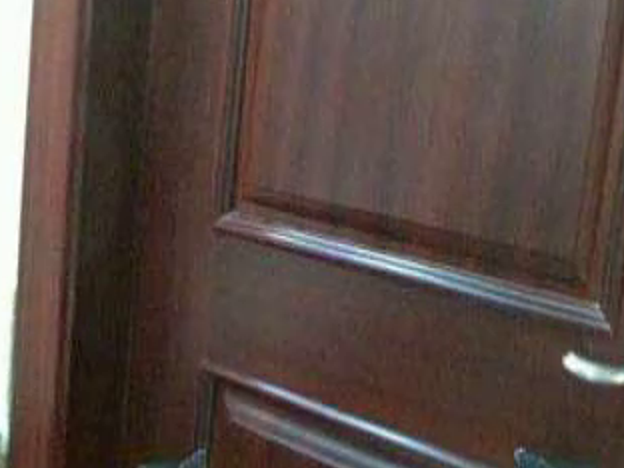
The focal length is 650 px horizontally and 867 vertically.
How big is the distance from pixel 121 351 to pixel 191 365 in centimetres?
10.2

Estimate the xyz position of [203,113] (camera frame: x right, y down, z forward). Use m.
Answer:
(-0.127, -0.108, 0.782)

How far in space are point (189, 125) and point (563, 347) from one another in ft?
1.52

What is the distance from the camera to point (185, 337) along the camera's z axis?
2.615 ft

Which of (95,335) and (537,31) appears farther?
(95,335)

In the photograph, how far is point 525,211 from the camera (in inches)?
24.19

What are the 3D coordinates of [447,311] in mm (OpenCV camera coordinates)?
(138, 58, 650)

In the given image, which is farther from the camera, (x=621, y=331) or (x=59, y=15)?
(x=59, y=15)

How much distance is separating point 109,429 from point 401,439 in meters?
0.38

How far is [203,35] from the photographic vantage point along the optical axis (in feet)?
2.56

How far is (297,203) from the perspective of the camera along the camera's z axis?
28.63 inches

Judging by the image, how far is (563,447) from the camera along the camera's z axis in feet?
1.96

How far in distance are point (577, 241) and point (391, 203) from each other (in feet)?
0.61

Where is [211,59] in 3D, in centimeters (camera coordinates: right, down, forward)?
(-11.7, -15.5, 77.5)

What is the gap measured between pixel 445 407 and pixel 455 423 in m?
0.01

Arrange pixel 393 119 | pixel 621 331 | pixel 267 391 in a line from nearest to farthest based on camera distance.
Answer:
pixel 621 331 < pixel 393 119 < pixel 267 391

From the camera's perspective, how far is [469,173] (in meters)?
0.64

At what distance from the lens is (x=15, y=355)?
76.9 cm

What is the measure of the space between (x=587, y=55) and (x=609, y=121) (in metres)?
0.05

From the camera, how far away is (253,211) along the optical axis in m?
0.76

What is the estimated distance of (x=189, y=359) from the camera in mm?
796

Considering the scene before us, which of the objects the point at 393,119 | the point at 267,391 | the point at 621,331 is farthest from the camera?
the point at 267,391
